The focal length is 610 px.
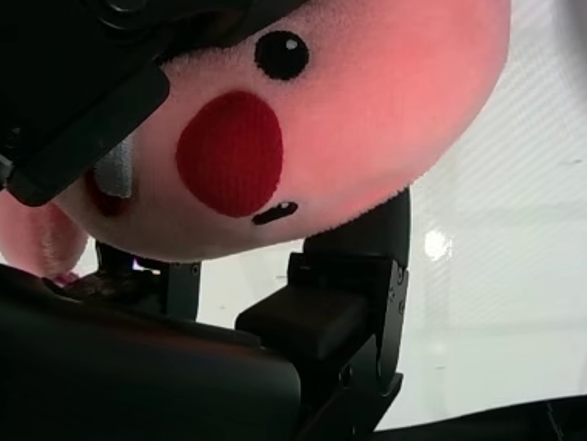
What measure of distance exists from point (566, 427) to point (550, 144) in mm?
605

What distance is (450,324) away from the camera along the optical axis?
324 mm

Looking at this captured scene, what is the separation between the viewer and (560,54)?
203 mm

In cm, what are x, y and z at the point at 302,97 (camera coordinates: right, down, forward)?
(0.2, -2.2, 10.8)

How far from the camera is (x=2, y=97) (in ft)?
0.237

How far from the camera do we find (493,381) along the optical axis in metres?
0.366

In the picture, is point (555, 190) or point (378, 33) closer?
point (378, 33)

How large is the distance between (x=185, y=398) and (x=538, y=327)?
0.290m

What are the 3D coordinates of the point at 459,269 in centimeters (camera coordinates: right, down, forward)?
(8.0, 2.3, 28.9)

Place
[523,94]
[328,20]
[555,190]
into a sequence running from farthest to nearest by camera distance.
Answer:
[555,190], [523,94], [328,20]

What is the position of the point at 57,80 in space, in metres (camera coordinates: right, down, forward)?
(-0.029, -0.017, 0.075)

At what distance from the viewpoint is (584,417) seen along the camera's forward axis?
2.308ft

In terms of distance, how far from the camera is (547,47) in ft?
0.658

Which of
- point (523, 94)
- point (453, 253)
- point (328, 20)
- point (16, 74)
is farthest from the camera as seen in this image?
point (453, 253)

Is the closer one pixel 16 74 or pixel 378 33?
pixel 16 74

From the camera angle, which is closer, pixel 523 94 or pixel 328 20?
pixel 328 20

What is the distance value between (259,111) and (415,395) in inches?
12.44

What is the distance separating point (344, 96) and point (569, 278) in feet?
0.749

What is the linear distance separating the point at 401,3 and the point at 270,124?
32 millimetres

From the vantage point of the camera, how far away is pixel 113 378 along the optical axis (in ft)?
0.227

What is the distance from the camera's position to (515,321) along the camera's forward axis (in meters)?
0.320

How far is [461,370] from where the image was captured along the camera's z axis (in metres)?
0.358
